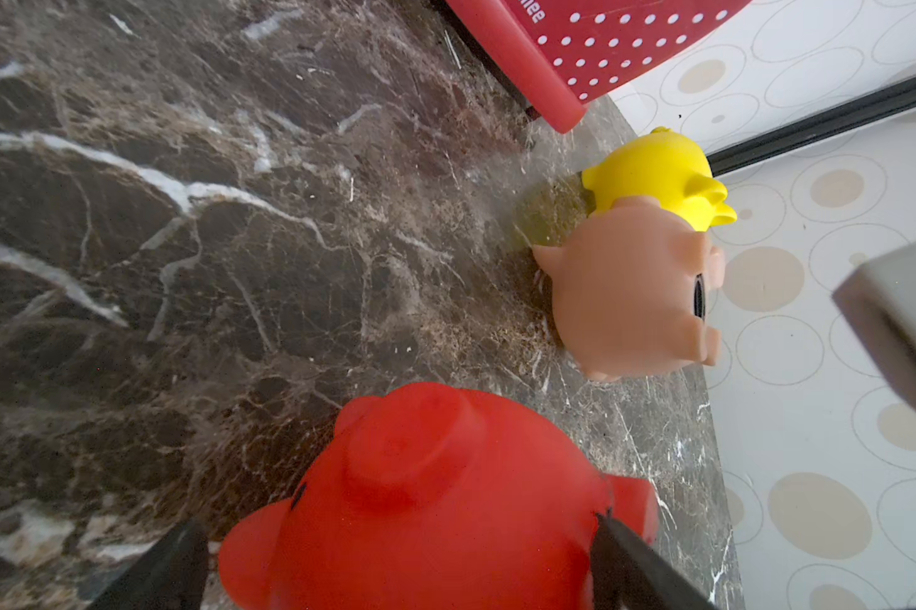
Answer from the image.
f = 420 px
Relative to the end effector, the peach-pink piggy bank @ (634,269) falls on the right.
The left/right displacement of the red piggy bank @ (416,573) relative to the tool tip is 0.4 centimeters to the right.
The peach-pink piggy bank @ (634,269) has a depth from the camera of 26.8 centimeters.
